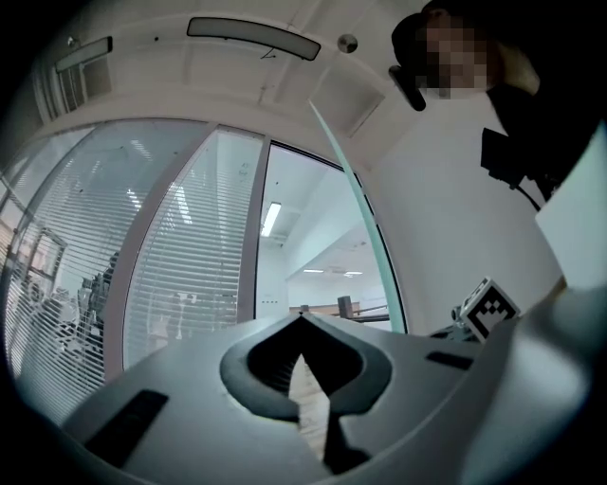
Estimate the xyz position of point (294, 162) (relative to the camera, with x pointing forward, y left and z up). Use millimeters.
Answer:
(2338, 150, 1418)

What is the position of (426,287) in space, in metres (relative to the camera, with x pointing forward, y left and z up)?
(0.825, -0.896, -0.330)

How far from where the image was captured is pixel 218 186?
0.60m

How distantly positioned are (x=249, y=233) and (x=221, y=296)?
260mm

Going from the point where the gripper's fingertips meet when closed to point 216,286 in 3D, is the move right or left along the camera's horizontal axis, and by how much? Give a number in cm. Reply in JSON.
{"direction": "left", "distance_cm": 29.8}

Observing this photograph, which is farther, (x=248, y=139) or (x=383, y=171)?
(x=383, y=171)

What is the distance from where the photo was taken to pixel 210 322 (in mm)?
371

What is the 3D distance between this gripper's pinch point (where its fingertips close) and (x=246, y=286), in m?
0.42

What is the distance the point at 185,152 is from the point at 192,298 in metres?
0.77

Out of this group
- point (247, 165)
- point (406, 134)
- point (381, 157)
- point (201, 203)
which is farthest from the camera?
point (381, 157)

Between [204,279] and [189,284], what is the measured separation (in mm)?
54

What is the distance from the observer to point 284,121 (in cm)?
123.4

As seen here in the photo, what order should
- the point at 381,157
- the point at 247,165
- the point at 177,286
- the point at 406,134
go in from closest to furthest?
the point at 177,286
the point at 247,165
the point at 406,134
the point at 381,157

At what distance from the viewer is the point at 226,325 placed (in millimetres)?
389

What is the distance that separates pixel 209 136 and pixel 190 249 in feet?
2.65

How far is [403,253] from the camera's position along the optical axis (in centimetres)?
99.1

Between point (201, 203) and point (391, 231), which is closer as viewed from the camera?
point (201, 203)

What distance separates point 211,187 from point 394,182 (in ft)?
4.83

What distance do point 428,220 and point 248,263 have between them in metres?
1.24

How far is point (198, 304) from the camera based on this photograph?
1.243 ft

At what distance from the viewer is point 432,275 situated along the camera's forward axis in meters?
0.80

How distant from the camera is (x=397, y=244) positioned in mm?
1009

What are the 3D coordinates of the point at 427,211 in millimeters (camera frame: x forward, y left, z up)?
(890, -960, 237)

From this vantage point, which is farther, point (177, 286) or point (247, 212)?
point (247, 212)

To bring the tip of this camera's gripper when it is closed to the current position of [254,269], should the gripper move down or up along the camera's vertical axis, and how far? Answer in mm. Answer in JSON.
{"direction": "down", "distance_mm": 47}

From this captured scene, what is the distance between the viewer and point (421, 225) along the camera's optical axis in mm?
928

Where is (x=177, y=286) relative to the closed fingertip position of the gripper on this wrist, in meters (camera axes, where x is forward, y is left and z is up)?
(0.259, 0.417, -0.092)
